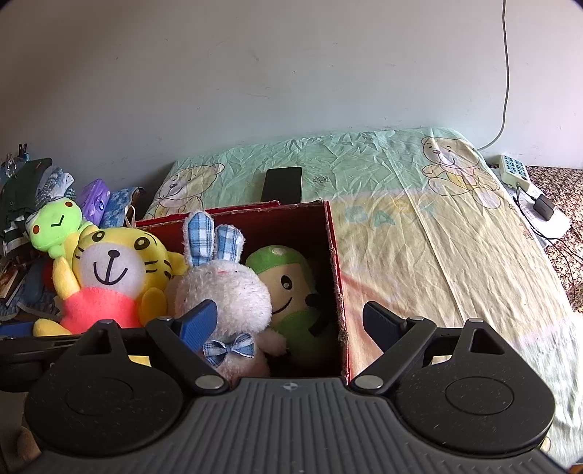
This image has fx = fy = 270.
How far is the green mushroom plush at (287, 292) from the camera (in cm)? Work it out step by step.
Real span ≈ 12.5 cm
Opposite edges: (267, 246), (320, 366)
Span in the image = √((320 − 267)² + (366 − 246)²) = 131 px
Depth = focal length × real span / span in the image = 270 × 12.5 / 131 = 25.8 cm
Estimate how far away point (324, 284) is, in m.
0.259
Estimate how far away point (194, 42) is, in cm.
44.6
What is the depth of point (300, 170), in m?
0.526
